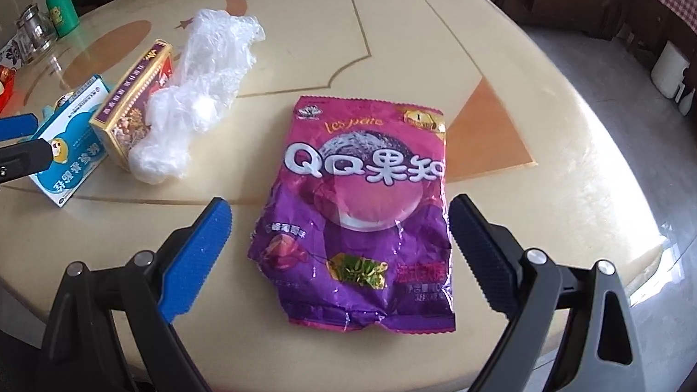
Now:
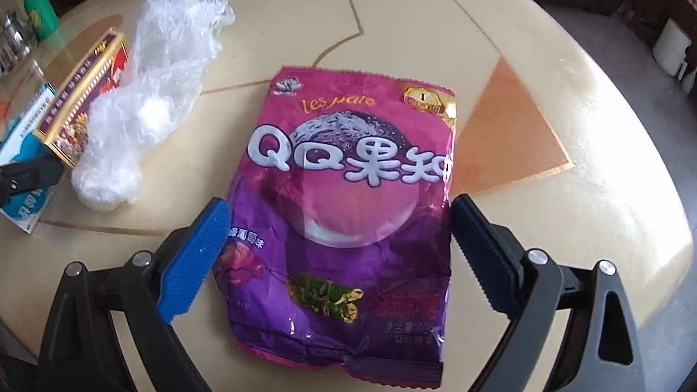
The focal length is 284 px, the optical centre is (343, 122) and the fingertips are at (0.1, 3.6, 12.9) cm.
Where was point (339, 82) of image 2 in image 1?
[351, 107]
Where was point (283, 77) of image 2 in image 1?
[304, 105]
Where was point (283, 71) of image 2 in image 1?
[303, 99]
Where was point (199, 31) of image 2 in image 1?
[241, 46]
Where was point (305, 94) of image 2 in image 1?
[326, 118]
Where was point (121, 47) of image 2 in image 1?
[168, 55]
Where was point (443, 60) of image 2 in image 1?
[435, 80]
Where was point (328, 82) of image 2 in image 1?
[342, 107]
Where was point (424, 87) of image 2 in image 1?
[419, 109]
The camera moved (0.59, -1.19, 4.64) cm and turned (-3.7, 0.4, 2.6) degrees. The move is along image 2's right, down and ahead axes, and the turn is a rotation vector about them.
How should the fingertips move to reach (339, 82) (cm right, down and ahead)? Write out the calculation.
Same point in image 1: (351, 107)
Lens distortion: small
Corrected for the turn = (351, 107) rotated by (3.7, -0.4, -2.6) degrees = (348, 88)
Shift in x = 348 − 339 = 9 px, too small to triangulate
Depth by eye ≈ 14.7 cm
Right of the camera = (x − centre x) × depth ÷ focal length = (339 − 343) × 14.7 ÷ 284 = -0.2 cm
Down from the camera = (y − centre y) × depth ÷ focal length = (82 − 122) × 14.7 ÷ 284 = -2.1 cm
Offset = (right, down, depth) − fingertips = (-0.2, -2.1, 14.7) − (0.1, 3.6, 12.9) = (-0.3, -5.7, 1.8) cm
Between the fingers? no
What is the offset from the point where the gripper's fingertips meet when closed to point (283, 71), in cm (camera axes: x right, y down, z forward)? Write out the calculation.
Same point in image 1: (303, 99)
Lens distortion: too large to triangulate
Depth by eye ≈ 15.8 cm
Right of the camera = (x − centre x) × depth ÷ focal length = (283 − 343) × 15.8 ÷ 284 = -3.3 cm
Down from the camera = (y − centre y) × depth ÷ focal length = (71 − 122) × 15.8 ÷ 284 = -2.8 cm
Offset = (right, down, depth) − fingertips = (-3.3, -2.8, 15.8) − (0.1, 3.6, 12.9) = (-3.4, -6.4, 2.9) cm
Between the fingers? no
